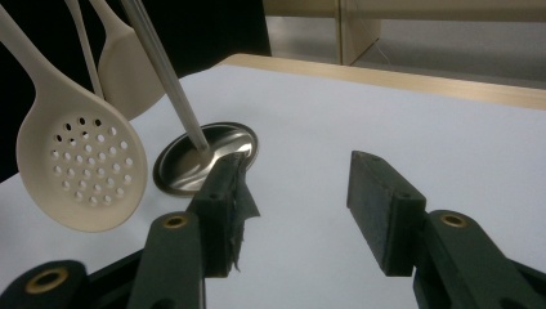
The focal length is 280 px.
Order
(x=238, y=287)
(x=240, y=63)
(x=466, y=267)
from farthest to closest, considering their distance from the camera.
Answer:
(x=240, y=63) → (x=238, y=287) → (x=466, y=267)

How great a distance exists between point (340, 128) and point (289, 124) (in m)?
0.072

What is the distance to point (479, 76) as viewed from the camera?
1.419 metres

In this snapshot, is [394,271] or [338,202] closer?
[394,271]

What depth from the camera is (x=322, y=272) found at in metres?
0.231

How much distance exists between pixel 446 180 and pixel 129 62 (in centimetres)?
35.2

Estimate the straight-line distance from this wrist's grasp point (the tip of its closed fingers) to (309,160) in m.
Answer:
0.222

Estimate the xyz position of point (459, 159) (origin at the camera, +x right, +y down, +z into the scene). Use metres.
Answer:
(0.194, 0.004, 0.288)

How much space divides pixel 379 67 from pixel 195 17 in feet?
3.683

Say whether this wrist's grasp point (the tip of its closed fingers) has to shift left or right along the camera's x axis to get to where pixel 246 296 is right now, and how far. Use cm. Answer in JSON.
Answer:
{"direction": "left", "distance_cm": 3.0}

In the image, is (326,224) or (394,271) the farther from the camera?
(326,224)

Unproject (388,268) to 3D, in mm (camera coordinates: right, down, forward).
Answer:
(32, 31, 77)

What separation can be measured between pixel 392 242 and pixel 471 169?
0.857 ft

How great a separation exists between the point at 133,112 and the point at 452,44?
2017mm

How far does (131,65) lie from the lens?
0.308m

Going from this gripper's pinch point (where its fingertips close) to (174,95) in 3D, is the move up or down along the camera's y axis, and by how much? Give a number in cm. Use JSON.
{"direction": "up", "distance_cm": 7.4}

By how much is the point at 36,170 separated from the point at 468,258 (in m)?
0.260

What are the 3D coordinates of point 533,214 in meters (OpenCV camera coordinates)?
(0.216, 0.049, 0.229)

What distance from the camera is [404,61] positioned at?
169.7 centimetres

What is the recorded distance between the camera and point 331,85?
447 millimetres

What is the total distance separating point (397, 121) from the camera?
1.151ft

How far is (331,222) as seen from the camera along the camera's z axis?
264 millimetres

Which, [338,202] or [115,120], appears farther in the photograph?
[338,202]

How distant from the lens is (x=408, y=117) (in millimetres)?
352

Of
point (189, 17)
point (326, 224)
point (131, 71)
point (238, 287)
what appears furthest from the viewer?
point (189, 17)

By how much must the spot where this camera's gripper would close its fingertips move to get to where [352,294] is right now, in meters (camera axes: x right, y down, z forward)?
(0.053, 0.098, 0.101)

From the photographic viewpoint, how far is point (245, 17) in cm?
129.3
